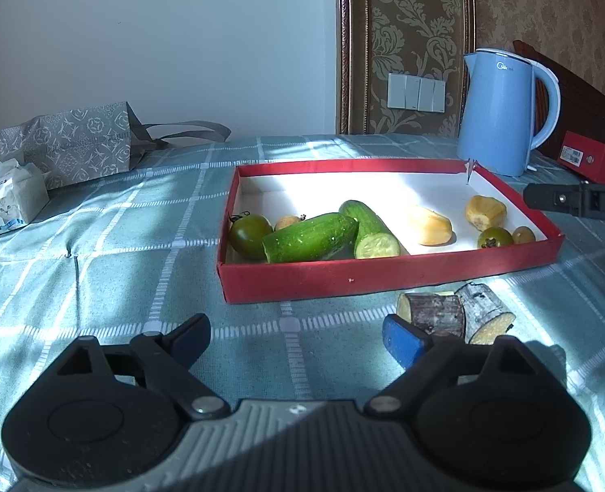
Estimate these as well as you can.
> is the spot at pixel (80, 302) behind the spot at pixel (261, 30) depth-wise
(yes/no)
No
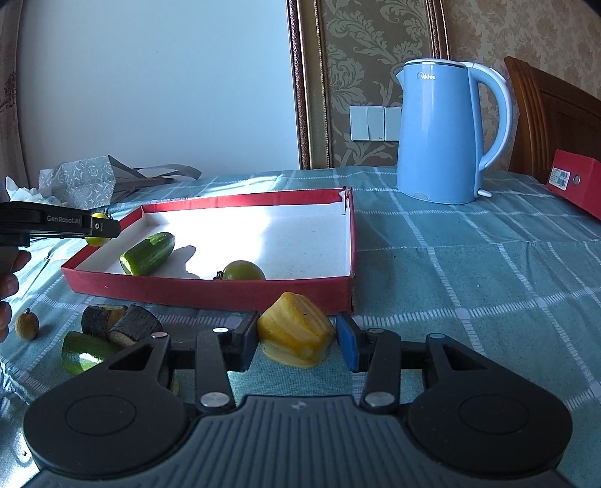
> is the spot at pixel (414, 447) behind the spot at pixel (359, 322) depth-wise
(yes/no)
No
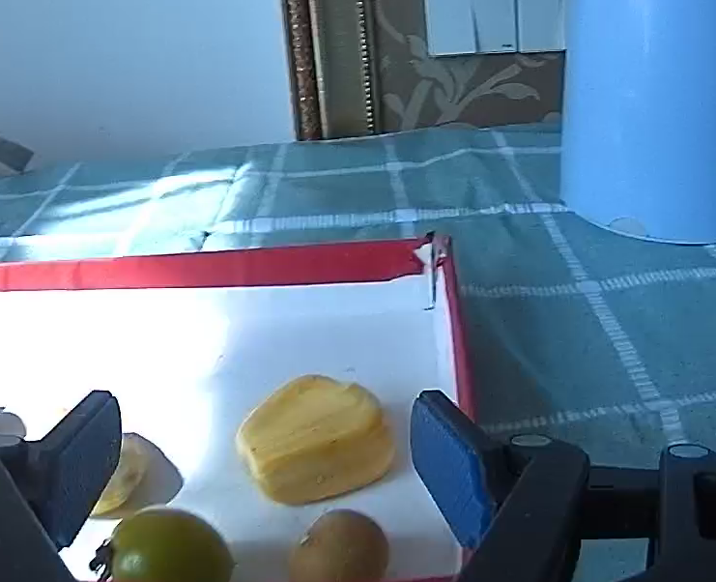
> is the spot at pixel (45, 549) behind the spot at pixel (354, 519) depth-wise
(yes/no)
No
